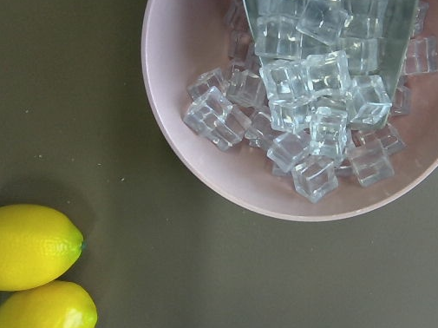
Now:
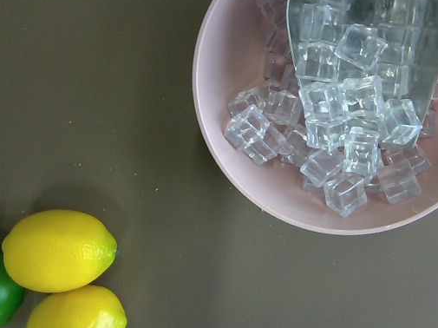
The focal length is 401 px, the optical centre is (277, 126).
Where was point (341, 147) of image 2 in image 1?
[307, 129]
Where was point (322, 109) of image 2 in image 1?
[284, 89]
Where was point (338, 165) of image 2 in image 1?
[305, 148]
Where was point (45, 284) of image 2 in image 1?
[7, 282]
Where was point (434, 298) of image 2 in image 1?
[415, 281]
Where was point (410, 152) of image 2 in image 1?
[382, 131]
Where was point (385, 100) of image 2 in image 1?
[352, 77]
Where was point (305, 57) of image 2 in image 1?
[265, 33]
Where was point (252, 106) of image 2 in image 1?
[212, 88]
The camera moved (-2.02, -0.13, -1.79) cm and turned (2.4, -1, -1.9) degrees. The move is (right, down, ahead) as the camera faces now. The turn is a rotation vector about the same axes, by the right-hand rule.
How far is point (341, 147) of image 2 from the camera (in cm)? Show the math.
Match in image 1: (307, 129)
Lens distortion: small
Corrected for the turn = (307, 129) rotated by (-2.4, 1, 1.9) degrees = (314, 147)
Disparity in x = 314 − 341 = -27 px
Pixels from centre = 314 − 277 = 37 px
Depth = (focal length × move right − pixels from centre × move ahead) ÷ disparity = (401 × (-2.02) − 37 × (-1.79)) ÷ (-27) = (-810.02 − (-66.23)) ÷ (-27) = -743.79 ÷ (-27) = 27.5 cm
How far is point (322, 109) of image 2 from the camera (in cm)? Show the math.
Match in image 1: (284, 89)
Lens distortion: small
Corrected for the turn = (284, 89) rotated by (-2.4, 1, 1.9) degrees = (292, 106)
Disparity in x = 292 − 322 = -30 px
Pixels from centre = 292 − 277 = 15 px
Depth = (focal length × move right − pixels from centre × move ahead) ÷ disparity = (401 × (-2.02) − 15 × (-1.79)) ÷ (-30) = (-810.02 − (-26.85)) ÷ (-30) = -783.17 ÷ (-30) = 26.1 cm
